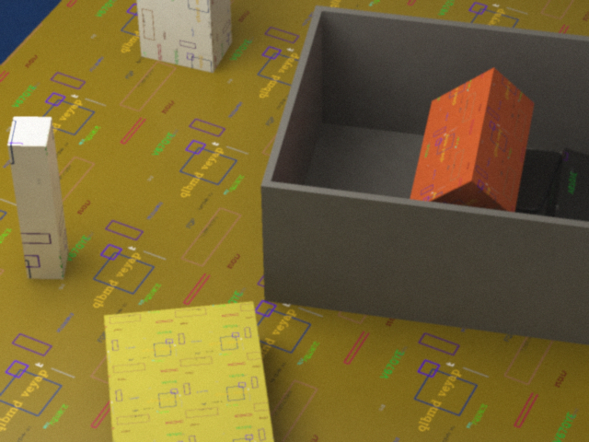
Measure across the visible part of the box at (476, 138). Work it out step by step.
Real size ~ 11.3 cm
Endpoints: (426, 129), (526, 147)
Size in pixels = sqrt((526 - 426)**2 + (147 - 129)**2) = 102 px
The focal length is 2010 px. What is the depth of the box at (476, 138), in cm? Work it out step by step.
Depth = focal length * real size / size in pixels = 2010 * 11.3 / 102 = 222.7 cm
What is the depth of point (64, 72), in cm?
243.5
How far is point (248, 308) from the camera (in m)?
2.070
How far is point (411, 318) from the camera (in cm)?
213.2
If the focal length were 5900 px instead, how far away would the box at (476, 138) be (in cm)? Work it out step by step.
Depth = focal length * real size / size in pixels = 5900 * 11.3 / 102 = 653.6 cm
